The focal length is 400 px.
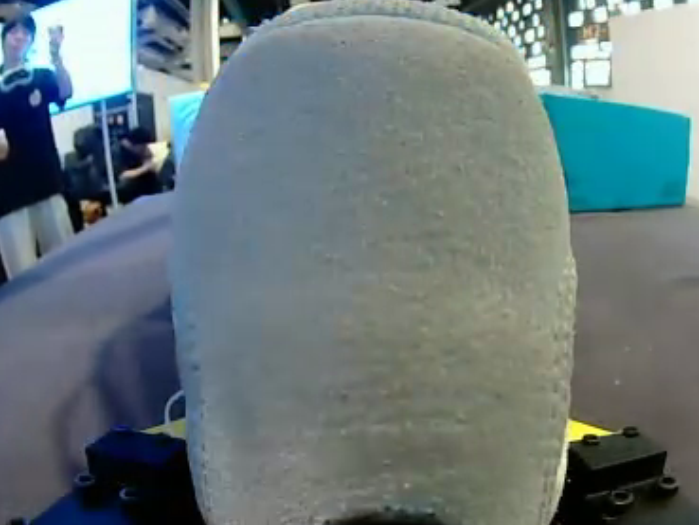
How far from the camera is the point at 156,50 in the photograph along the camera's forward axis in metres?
4.87

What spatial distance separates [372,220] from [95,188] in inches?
142.53

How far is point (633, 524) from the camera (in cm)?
4.5

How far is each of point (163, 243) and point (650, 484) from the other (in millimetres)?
469

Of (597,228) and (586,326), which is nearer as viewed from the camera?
(586,326)

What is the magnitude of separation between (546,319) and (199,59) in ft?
21.44

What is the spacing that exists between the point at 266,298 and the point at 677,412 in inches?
6.64

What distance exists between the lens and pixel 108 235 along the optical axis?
20.00 inches

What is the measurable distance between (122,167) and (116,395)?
360.2cm

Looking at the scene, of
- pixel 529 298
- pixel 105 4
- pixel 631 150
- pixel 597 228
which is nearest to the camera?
pixel 529 298

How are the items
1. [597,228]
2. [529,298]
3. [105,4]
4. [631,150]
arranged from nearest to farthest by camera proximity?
[529,298] < [597,228] < [631,150] < [105,4]

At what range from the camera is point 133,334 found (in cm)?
22.5

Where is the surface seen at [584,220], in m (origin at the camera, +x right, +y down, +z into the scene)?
(0.256, -0.046, 0.381)

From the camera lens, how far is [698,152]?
3.22 meters

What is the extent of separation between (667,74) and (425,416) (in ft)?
18.27

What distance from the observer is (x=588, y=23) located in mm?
4460

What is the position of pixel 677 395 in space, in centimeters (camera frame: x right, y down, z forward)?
(14.3, 5.9, 12.4)

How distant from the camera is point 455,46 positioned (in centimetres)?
5.9

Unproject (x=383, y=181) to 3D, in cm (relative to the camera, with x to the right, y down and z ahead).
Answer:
(0.5, -1.2, 5.7)

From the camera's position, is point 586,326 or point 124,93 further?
point 124,93

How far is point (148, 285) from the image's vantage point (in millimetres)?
306

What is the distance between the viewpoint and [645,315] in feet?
0.63

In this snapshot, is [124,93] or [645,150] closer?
[645,150]
